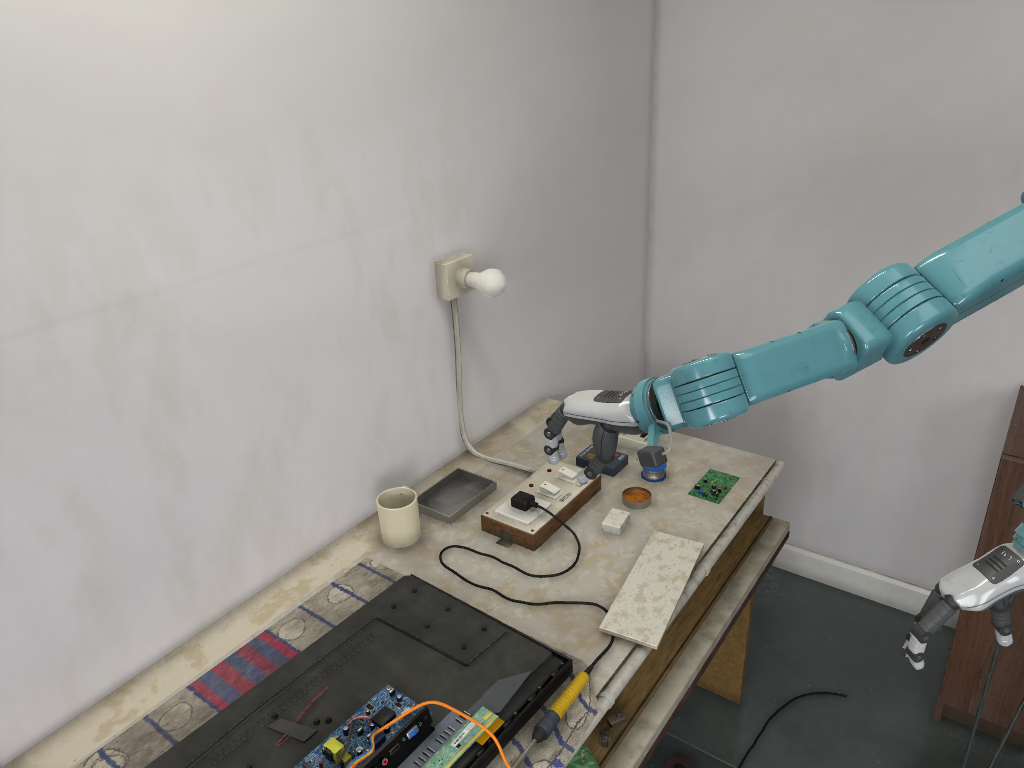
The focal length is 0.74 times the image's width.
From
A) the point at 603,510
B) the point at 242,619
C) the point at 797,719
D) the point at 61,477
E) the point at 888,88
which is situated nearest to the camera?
the point at 61,477

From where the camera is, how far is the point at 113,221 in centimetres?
104.8

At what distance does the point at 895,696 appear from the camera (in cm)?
205.9

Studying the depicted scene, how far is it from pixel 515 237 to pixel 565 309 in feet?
1.09

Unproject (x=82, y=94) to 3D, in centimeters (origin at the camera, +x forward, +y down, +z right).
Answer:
(98.3, -37.3, -55.3)

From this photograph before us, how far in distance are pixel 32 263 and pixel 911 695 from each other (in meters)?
2.24

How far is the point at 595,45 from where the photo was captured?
1.93 meters

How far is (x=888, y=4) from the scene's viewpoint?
1.81 meters

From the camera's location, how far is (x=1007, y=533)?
1689 mm

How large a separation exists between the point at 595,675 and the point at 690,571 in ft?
0.99

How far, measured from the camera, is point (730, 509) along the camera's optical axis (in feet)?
5.17

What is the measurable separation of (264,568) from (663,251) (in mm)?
1555

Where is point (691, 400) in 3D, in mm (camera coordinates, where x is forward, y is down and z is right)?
(785, 17, 185)

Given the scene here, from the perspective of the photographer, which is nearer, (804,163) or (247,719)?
(247,719)

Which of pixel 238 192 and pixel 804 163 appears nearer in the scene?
pixel 238 192

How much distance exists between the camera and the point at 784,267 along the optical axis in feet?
7.18

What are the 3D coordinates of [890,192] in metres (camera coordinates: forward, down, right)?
(1.958, -0.491, 0.971)

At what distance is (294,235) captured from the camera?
4.264 feet

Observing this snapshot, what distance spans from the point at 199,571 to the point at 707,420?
0.93 meters

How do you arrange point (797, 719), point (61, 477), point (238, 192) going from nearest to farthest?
point (61, 477)
point (238, 192)
point (797, 719)

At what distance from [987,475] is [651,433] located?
1713 mm

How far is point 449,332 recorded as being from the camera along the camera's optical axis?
66.86 inches

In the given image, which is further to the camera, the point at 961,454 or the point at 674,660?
the point at 961,454
